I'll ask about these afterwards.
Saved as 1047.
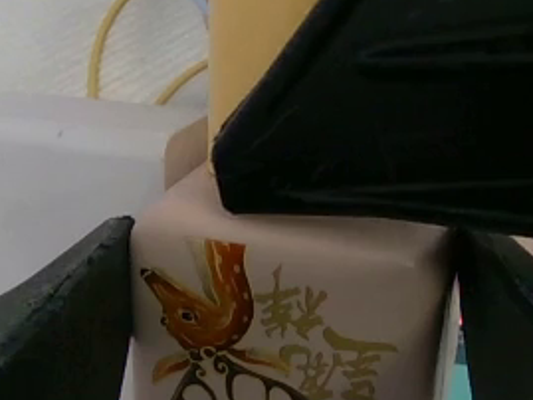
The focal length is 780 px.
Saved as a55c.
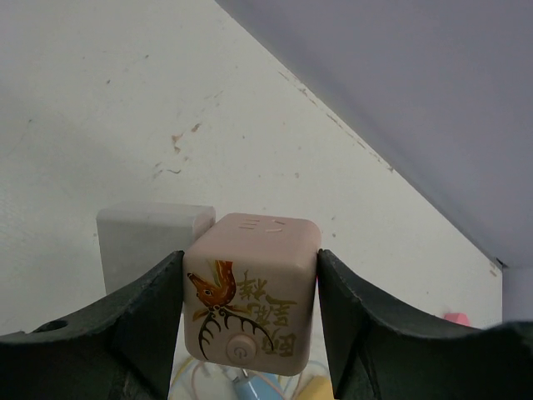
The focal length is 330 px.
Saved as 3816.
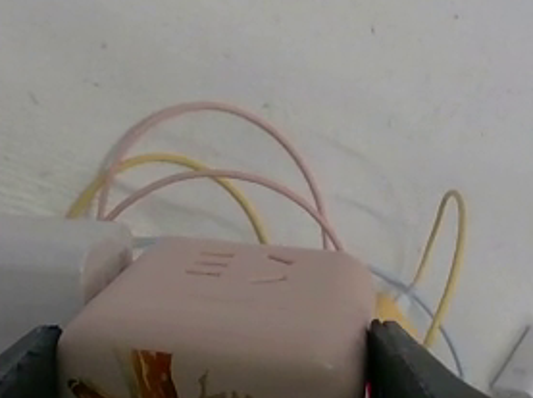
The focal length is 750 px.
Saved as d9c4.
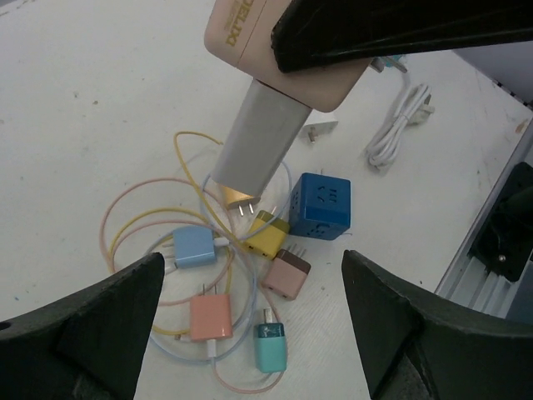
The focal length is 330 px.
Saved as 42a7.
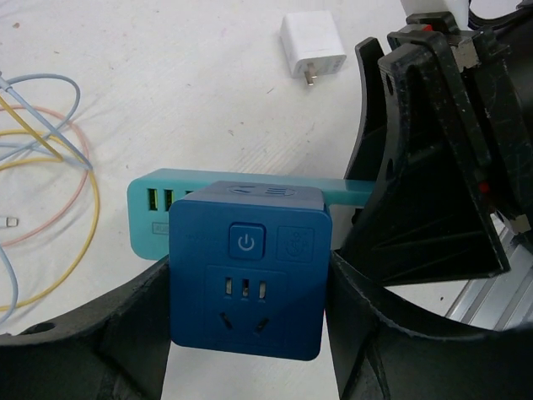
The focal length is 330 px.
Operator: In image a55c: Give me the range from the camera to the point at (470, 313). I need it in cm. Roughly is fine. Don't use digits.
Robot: Sixty-six centimetres.
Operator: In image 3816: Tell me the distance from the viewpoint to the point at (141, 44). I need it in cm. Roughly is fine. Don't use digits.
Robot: Thirty-four centimetres.
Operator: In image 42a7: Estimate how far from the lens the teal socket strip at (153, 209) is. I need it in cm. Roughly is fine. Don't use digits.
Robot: Nineteen centimetres.
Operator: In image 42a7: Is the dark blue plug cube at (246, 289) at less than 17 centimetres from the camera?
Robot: Yes.
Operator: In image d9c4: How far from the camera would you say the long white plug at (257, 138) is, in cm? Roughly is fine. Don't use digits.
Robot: Fourteen centimetres.
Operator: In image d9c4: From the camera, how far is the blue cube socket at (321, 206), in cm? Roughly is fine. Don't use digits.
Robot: Thirty-six centimetres.
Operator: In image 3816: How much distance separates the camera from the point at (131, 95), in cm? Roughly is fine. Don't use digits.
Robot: Thirty-four centimetres.
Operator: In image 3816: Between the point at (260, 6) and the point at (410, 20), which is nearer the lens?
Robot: The point at (260, 6).
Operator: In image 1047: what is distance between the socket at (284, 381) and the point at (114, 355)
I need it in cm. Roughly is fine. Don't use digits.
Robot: Three centimetres.
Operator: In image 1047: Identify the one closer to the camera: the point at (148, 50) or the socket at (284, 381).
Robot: The socket at (284, 381).
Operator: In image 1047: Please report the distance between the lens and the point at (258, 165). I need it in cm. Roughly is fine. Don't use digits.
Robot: Twelve centimetres.
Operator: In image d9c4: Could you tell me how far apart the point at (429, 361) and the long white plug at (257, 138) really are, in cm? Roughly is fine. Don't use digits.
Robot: Ten centimetres.
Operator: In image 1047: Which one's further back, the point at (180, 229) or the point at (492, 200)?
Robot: The point at (180, 229).
